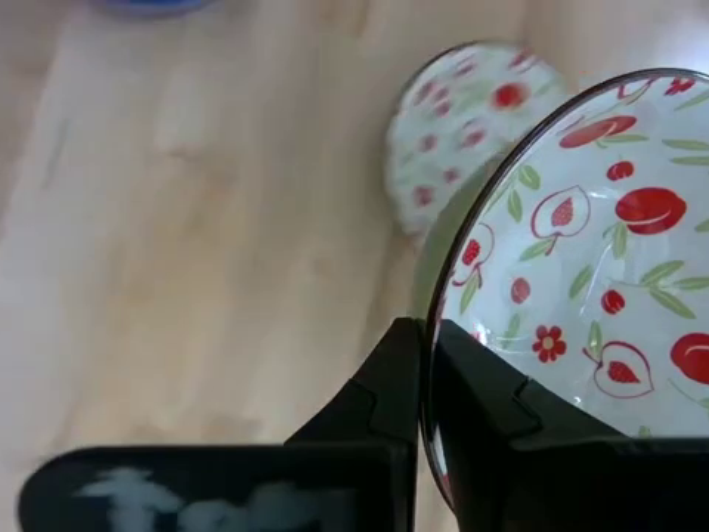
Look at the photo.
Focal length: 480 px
[request] For the point at (x=610, y=408) and the point at (x=553, y=410), which is farther from the camera?
[reply] The point at (x=610, y=408).
[request] How far is it from the patterned mini bowl at (x=627, y=259) over to the point at (x=553, y=410) in meters? Roughly is fine.
[reply] 0.10 meters.
[request] Looking at this photo, is the patterned mini bowl at (x=627, y=259) or the point at (x=24, y=433) farther from where the picture was taken?
[reply] The point at (x=24, y=433).
[request] For the log: distance between the point at (x=24, y=433) and the point at (x=439, y=73) in meters? Roughly is fine.
[reply] 0.26 meters.
[request] distance camera the point at (x=325, y=367)
Give it in meters. Roughly is fine.
[reply] 0.27 meters.
